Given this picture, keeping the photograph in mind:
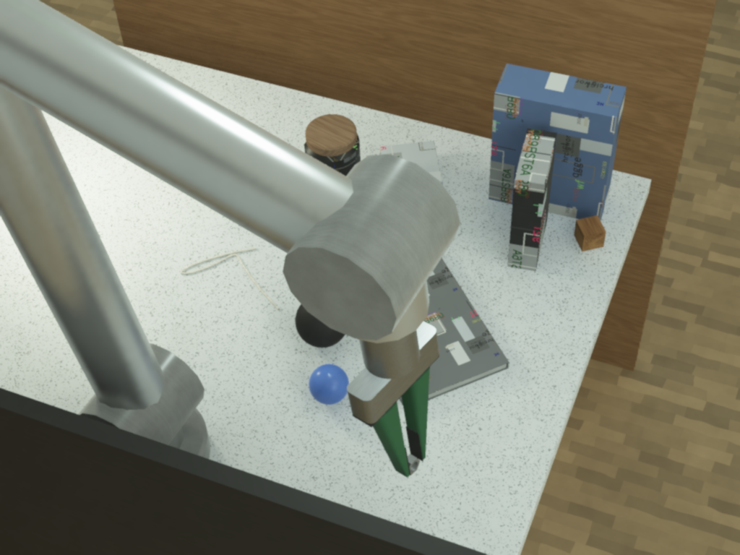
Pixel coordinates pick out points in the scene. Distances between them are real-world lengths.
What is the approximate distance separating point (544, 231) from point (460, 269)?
128mm

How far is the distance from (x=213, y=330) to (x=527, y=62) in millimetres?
764

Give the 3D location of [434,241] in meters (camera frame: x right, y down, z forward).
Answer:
(0.049, -0.027, 0.955)

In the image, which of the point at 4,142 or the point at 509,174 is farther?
the point at 509,174

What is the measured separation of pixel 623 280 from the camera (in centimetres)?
234.7

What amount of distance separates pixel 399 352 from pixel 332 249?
0.504 feet

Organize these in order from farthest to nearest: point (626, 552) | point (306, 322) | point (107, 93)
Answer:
point (626, 552) → point (306, 322) → point (107, 93)

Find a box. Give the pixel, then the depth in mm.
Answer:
(531, 199), 1529 mm

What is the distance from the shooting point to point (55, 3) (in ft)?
10.987

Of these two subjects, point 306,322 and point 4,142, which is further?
point 306,322

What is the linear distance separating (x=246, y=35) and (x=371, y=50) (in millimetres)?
244

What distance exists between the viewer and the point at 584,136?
1.569 m

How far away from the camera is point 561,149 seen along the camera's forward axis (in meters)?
1.598

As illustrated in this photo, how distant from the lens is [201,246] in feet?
5.503

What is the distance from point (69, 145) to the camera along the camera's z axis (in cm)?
180.8

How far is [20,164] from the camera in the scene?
1.097m

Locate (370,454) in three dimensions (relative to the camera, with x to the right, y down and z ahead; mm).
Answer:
(0, 206, 1465)

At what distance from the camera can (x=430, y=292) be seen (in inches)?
62.94
